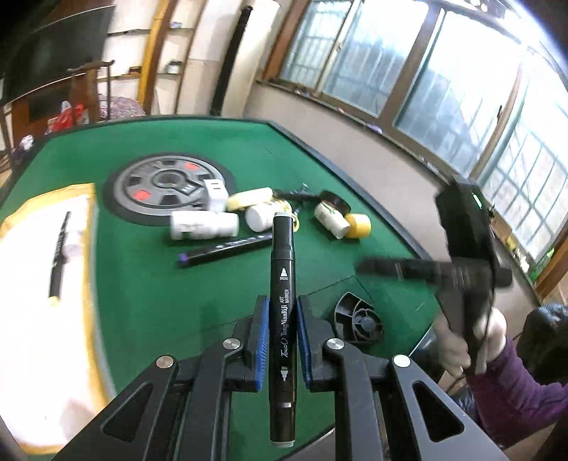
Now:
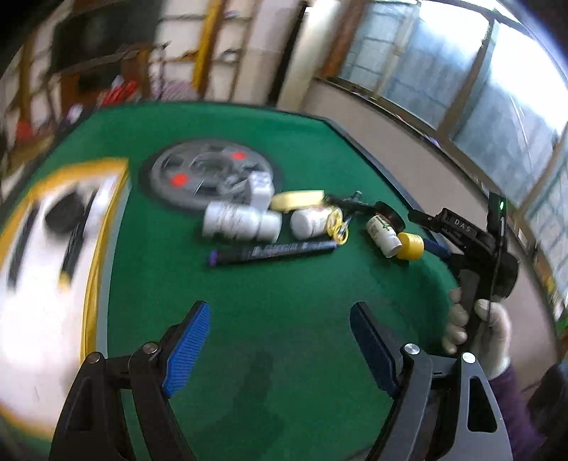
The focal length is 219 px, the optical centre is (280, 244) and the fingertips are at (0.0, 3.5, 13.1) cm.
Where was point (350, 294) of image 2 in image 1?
[308, 274]
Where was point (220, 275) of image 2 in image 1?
[191, 272]
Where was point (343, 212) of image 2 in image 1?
[292, 204]
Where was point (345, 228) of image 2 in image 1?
[295, 218]
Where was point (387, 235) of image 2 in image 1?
[335, 218]
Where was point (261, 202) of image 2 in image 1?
[218, 205]
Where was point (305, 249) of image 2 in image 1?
[262, 240]
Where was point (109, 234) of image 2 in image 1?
[90, 252]
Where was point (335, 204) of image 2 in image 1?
[283, 198]
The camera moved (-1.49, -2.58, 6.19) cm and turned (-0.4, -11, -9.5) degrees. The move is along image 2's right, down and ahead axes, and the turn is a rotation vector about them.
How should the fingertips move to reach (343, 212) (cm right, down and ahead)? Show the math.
In image 1: (292, 204)
Lens distortion: too large to triangulate
Depth by eye ≈ 30.0 cm
Right of the camera ≈ 9.0 cm
Down from the camera ≈ -4.6 cm
Offset = (right, down, depth) - fingertips = (9.0, -4.6, 30.0) - (0.0, 3.5, 13.1) = (9.0, -8.1, 16.9) cm
Between the fingers? no
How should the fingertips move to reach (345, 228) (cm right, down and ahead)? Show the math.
In image 1: (295, 218)
Lens distortion: too large to triangulate
Depth by eye ≈ 27.1 cm
Right of the camera ≈ 8.4 cm
Down from the camera ≈ -2.1 cm
Offset = (right, down, depth) - fingertips = (8.4, -2.1, 27.1) - (0.0, 3.5, 13.1) = (8.4, -5.6, 14.0) cm
Between the fingers? no
